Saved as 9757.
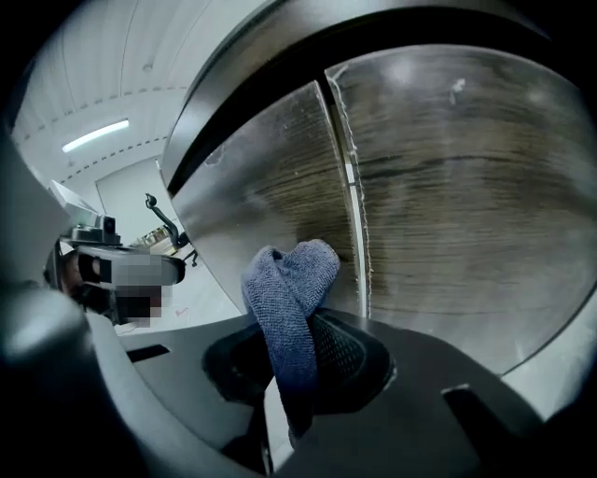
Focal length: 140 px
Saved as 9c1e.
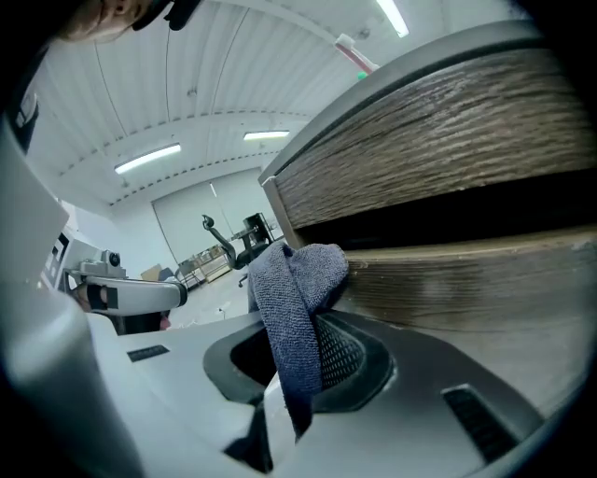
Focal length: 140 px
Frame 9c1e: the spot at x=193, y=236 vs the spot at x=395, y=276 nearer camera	spot at x=395, y=276
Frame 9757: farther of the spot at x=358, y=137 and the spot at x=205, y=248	spot at x=205, y=248
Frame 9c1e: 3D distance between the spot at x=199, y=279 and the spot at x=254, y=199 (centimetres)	277
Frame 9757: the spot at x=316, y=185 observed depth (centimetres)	10
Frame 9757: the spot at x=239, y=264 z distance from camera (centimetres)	22
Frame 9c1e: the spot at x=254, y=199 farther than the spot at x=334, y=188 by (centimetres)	414
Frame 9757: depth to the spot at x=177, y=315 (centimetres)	86
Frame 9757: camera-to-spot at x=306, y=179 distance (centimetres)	10
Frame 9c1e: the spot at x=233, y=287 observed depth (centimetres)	206
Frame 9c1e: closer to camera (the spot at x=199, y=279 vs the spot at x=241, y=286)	spot at x=241, y=286
